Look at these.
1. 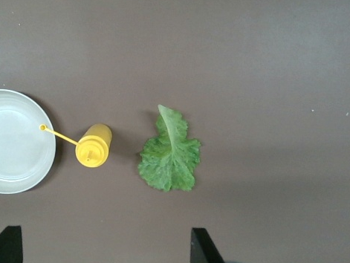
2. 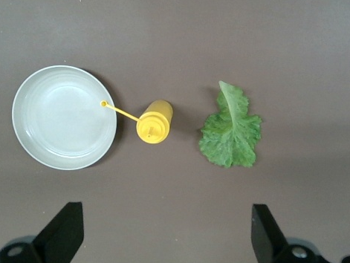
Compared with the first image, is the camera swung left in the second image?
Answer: Yes
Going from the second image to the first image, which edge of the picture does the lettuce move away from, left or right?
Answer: Right
